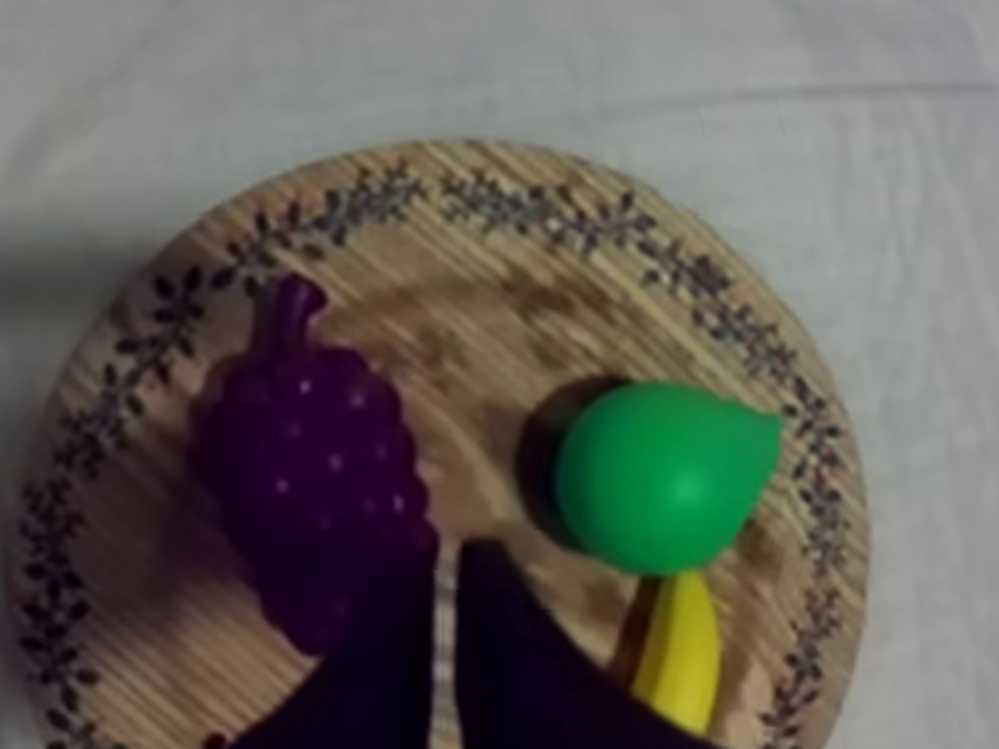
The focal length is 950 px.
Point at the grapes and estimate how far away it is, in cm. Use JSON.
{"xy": [315, 480], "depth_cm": 27.8}
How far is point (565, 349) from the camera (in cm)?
34.8
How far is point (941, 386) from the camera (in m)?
0.383
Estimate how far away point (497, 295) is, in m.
0.342
